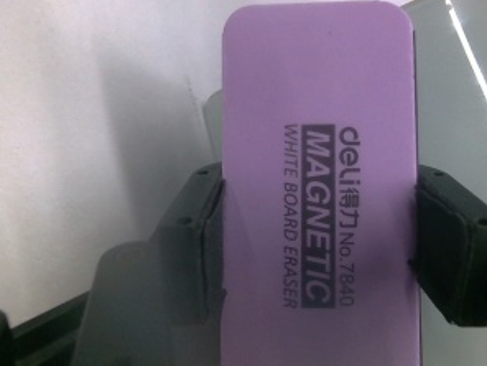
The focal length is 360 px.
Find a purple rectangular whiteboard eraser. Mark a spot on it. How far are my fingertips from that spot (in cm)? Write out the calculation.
Where the fingertips would meet: at (312, 195), depth: about 11.2 cm
Purple rectangular whiteboard eraser: at (321, 305), depth: about 7.7 cm
Forward = object depth - fingertip depth = 7.7 - 11.2 = -3.5 cm
Right of the fingertips: about -0.1 cm
Down from the fingertips: about 2.1 cm
Straight-line distance = sqrt(forward^2 + right^2 + down^2) = sqrt((-3.5)^2 + (-0.1)^2 + 2.1^2) = 4.1 cm
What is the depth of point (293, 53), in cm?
8.0
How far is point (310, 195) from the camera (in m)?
0.079
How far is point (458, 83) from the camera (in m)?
0.108
